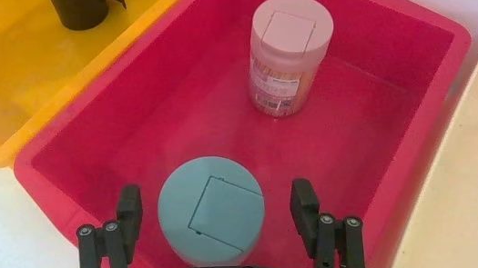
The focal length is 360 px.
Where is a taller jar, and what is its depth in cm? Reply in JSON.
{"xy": [290, 54], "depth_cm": 21.1}
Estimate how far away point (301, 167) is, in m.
0.258
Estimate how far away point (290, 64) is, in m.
0.217
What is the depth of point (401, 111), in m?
0.274
